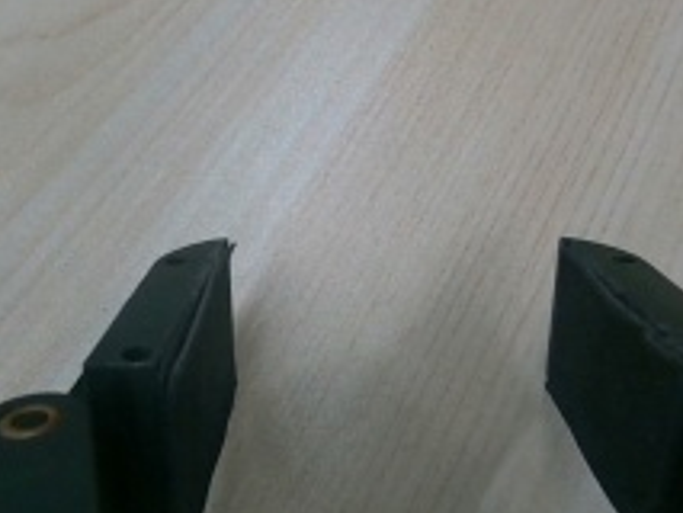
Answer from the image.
Give me the range from the camera to point (328, 75).
13.2 cm
Taking point (203, 476) as the closer one, how much farther is point (546, 72)?
5.5 cm
Given point (620, 437) and point (428, 123), return the one farther from the camera.
Point (428, 123)
Point (505, 91) closer than 26 cm to the lens? True or false?
True
If I'm looking through this camera, how far away is point (508, 100)?
13.2 cm
Roughly how far is point (508, 100) from point (203, 476) in the actual scene?
9.0 cm
Give me the direct distance from point (428, 123) to point (328, 75).
2.1 cm
how far between point (620, 437) and point (546, 72)
8.0 cm
